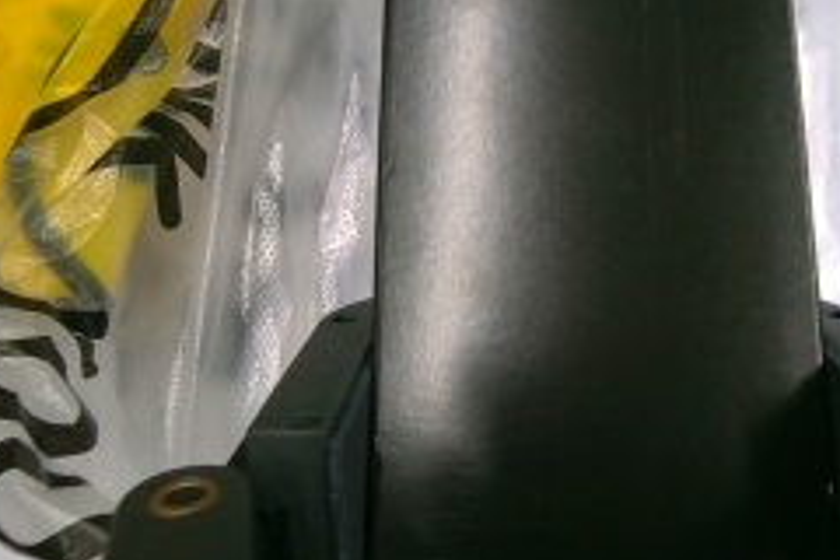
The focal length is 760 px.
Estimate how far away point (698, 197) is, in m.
0.087
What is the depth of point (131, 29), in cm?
17.4
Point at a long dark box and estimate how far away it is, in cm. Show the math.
Pixel: (600, 551)
Endpoints: (379, 279), (813, 279)
Apparent size = 813 - 379 = 434 px
Real size: about 4.9 cm
Depth = focal length * real size / apparent size = 760 * 4.9 / 434 = 8.6 cm
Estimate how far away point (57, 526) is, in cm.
10.9
